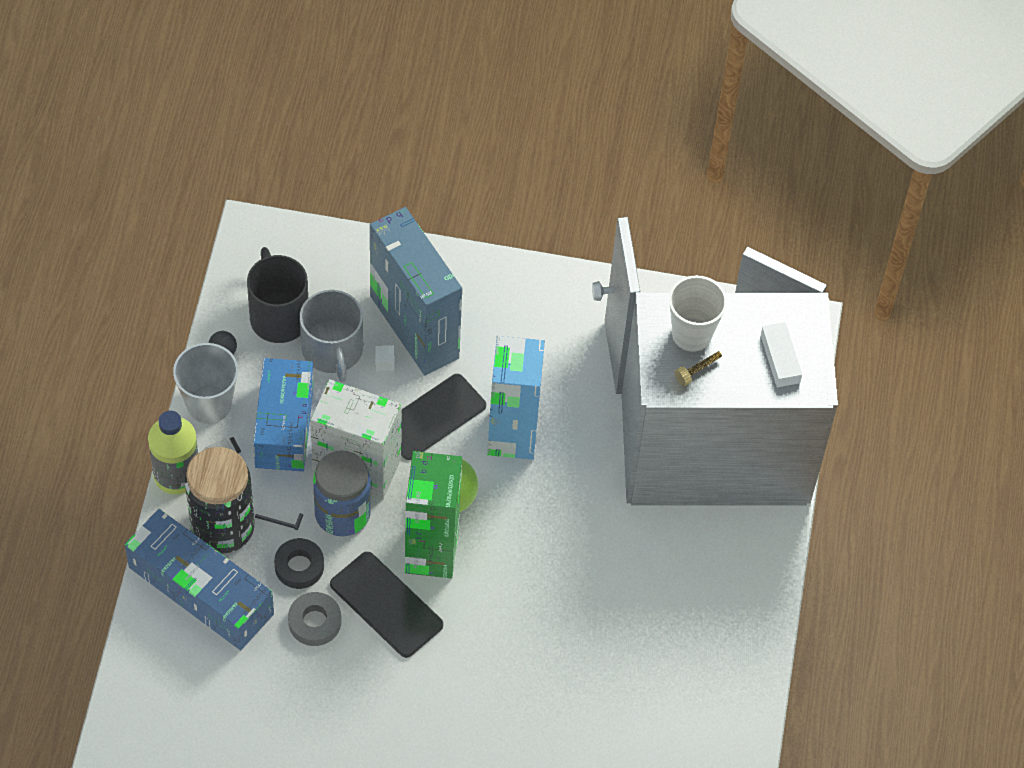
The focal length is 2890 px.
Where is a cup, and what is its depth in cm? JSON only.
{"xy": [696, 311], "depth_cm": 373.6}
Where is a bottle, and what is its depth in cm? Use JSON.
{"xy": [171, 451], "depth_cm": 380.2}
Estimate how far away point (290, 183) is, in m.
4.879
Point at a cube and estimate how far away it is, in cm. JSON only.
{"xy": [384, 358], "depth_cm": 398.5}
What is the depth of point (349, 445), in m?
3.806
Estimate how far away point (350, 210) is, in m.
4.857
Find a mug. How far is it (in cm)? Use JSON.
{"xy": [276, 297], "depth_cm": 405.3}
